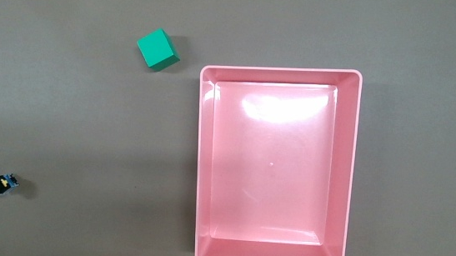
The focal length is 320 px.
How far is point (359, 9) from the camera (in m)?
0.544
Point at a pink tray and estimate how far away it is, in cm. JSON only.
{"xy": [276, 151], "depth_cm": 59.2}
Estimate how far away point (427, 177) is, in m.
0.574
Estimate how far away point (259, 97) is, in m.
0.580
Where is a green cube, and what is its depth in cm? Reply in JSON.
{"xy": [157, 50], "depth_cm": 53.9}
